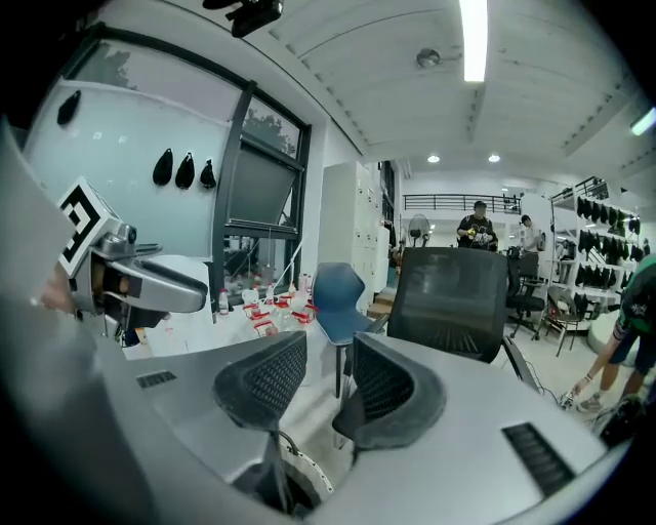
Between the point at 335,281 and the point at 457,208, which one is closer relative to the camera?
the point at 335,281

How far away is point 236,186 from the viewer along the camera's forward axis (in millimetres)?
1175

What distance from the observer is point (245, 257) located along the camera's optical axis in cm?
144.9

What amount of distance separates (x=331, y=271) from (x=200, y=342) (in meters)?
0.93

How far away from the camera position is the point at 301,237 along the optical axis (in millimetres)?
1780

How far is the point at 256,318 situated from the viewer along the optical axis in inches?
34.24

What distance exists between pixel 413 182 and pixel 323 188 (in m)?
5.33

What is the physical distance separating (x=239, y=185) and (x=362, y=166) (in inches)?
48.78

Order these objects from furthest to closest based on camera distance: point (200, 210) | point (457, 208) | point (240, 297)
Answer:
point (457, 208)
point (240, 297)
point (200, 210)

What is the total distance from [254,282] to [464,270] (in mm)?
1746

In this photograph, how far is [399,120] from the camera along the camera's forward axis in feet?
5.65

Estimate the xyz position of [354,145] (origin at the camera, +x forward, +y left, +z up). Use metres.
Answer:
(2.270, -0.426, 1.869)

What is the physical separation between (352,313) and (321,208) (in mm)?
1106

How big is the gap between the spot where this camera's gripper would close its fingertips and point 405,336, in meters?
0.66

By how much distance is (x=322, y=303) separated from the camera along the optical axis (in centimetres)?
107.8

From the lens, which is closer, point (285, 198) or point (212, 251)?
point (212, 251)

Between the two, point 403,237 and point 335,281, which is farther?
point 403,237

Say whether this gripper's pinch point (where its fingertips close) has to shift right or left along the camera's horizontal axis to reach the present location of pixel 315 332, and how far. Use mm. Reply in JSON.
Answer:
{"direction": "left", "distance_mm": 77}

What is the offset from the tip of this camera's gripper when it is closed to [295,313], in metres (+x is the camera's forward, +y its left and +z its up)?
(0.774, 0.190, -0.287)

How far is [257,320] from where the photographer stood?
2.842 ft

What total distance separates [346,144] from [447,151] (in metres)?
1.65

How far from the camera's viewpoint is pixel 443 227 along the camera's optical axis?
4.85 m

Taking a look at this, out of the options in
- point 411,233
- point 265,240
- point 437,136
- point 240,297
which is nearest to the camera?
point 240,297

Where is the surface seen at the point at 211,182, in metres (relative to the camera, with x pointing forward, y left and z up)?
(0.966, 0.907, 0.575)

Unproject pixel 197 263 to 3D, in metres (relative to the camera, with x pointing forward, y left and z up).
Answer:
(0.550, 0.565, -0.030)

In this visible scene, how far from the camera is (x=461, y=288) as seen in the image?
514 millimetres

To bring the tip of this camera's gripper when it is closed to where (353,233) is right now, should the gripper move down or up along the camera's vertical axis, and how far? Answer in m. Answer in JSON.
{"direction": "up", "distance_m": 0.268}
